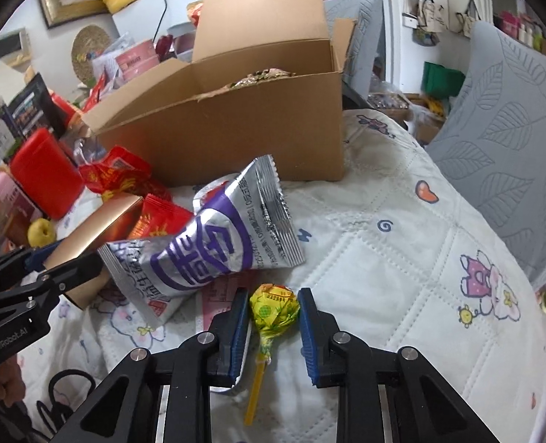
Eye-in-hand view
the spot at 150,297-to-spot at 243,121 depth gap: 26 mm
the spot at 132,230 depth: 147 mm
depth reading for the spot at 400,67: 1299 mm
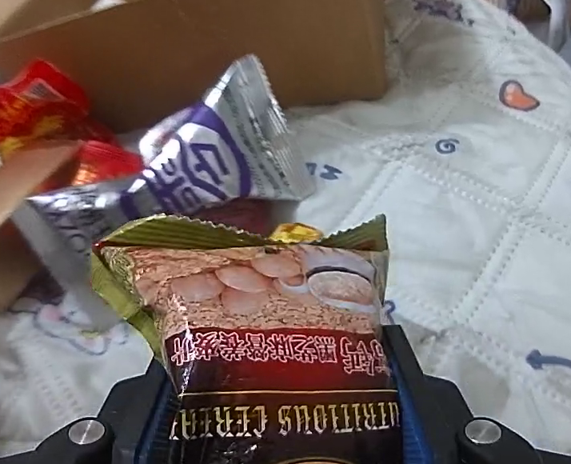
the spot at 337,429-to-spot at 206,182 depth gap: 104 mm
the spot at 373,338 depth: 99 mm
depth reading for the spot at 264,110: 203 mm
